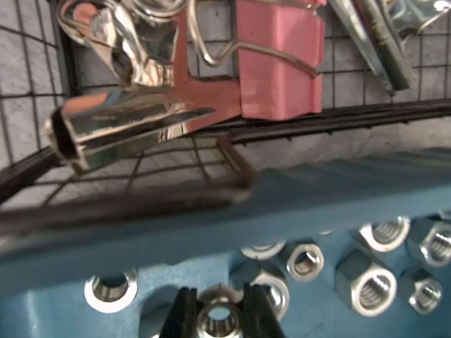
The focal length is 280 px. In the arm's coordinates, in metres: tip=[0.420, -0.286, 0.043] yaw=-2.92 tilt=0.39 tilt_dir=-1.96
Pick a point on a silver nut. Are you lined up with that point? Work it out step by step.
Silver nut: at (255, 274)
Going straight down, the gripper lands at: (219, 295)
Offset right in the image ≈ 0.019 m
Offset up in the image ≈ -0.005 m (measured parallel to the ground, though from here the point appears above the landing spot)
Image right, in the arm's axes = (cos(yaw), sin(yaw)) = (cos(-2.92), sin(-2.92)) = (-0.976, -0.220)
Image up, in the arm's axes = (-sin(yaw), cos(yaw)) = (0.220, -0.976)
Move = offset right * image right + offset up * image up = 0.019 * (-0.976, -0.220) + (-0.005) * (0.220, -0.976) = (-0.020, 0.001) m
Goal = tip + move = (0.420, -0.286) + (-0.020, 0.001) = (0.400, -0.285) m
Length of the move = sqrt((-0.020)^2 + 0.001^2) = 0.02002 m
Lined up (within 0.02 m)? 0.02002 >= 0.02, so no
